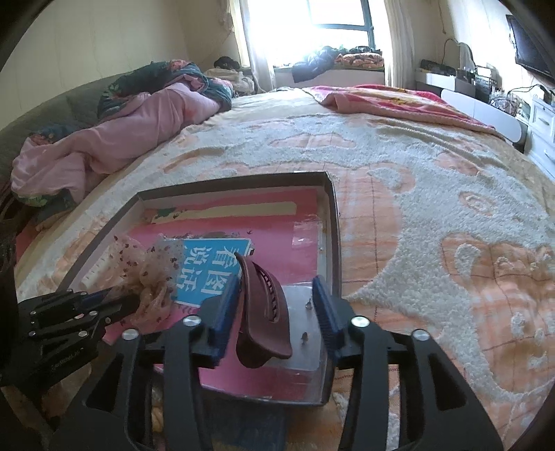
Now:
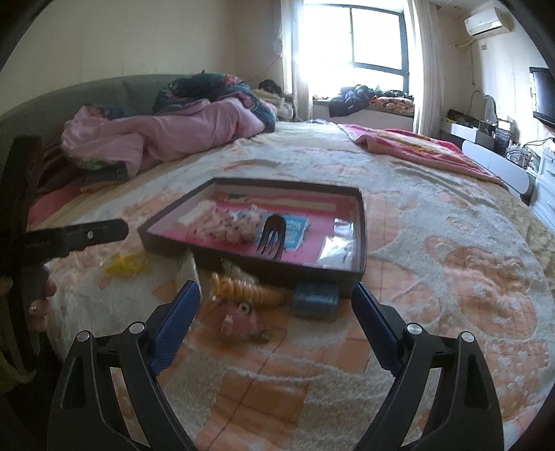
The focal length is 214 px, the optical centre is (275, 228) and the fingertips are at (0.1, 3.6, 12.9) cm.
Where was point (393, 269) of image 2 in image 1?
[394, 322]
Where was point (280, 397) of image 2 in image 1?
out of view
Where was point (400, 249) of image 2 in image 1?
[404, 275]
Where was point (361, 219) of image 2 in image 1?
[332, 225]
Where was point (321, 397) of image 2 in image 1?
out of view
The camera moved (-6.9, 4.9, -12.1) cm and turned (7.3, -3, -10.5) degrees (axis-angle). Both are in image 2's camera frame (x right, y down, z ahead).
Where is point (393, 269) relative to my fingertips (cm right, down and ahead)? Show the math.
Same point in image 1: (394, 322)
Lens distortion: too large to triangulate
Depth by eye: about 23.3 cm
Right of the camera: about 14.8 cm
Down from the camera: about 5.2 cm
Offset = (right, down, depth) - fingertips = (14.8, 5.2, 23.3) - (0.1, 3.6, 12.9) = (14.7, 1.6, 10.4) cm
Between the fingers? no
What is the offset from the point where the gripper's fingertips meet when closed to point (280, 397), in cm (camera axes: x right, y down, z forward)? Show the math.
Same point in image 1: out of view, so can't triangulate
Depth by eye: about 11.9 cm
Right of the camera: about 0.4 cm
Down from the camera: about 12.3 cm
Offset = (right, down, depth) - fingertips = (0.4, 12.3, 11.9) - (0.1, 3.6, 12.9) = (0.3, 8.7, -1.0) cm
Between the fingers? no
